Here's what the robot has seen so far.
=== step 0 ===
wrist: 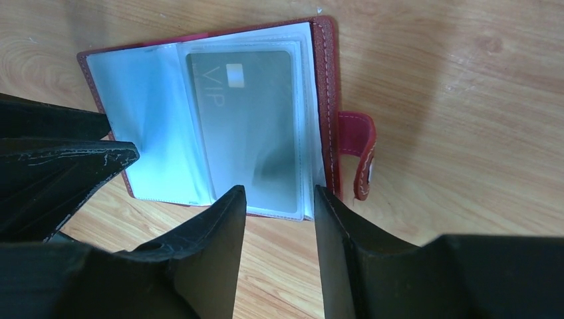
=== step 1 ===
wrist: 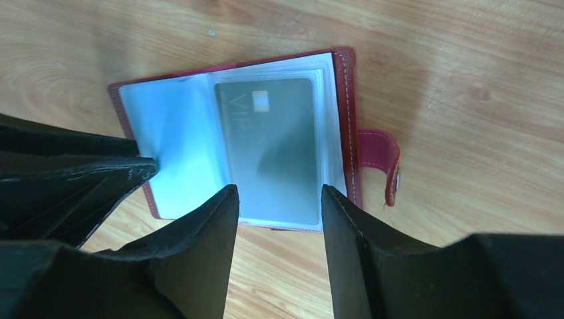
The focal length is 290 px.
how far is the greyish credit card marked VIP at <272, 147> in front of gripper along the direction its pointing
2.4 cm
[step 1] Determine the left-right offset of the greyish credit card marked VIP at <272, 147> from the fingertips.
Right 0.2 cm
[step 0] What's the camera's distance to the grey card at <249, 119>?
14.1 cm
